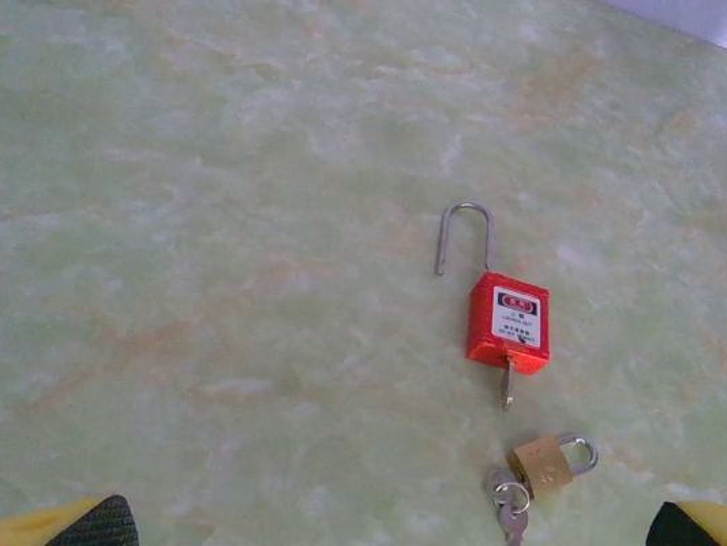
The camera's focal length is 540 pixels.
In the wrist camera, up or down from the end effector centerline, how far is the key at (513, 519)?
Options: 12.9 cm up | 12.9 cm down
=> 12.9 cm down
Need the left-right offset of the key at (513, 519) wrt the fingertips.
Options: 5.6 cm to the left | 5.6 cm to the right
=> 5.6 cm to the right
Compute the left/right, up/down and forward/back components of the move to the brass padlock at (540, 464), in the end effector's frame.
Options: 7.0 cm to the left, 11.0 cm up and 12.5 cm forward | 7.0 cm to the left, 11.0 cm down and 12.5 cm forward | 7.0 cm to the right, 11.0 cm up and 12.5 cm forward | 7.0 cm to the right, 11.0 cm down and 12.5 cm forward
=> 7.0 cm to the right, 11.0 cm down and 12.5 cm forward
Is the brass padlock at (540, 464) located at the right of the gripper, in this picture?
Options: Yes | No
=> Yes
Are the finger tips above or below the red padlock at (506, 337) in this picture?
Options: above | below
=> below
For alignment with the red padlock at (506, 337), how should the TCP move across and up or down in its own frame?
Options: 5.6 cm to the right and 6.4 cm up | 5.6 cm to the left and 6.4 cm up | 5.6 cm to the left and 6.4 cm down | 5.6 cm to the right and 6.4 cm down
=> 5.6 cm to the right and 6.4 cm down
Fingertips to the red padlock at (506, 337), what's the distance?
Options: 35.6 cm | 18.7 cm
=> 18.7 cm
